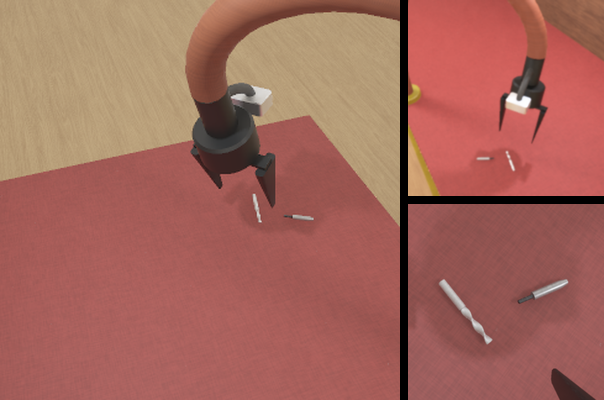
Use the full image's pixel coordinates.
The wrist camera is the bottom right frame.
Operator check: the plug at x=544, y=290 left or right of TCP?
Right

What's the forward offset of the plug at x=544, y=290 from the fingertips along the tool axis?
7.6cm

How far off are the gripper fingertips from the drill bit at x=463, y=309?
7.0cm

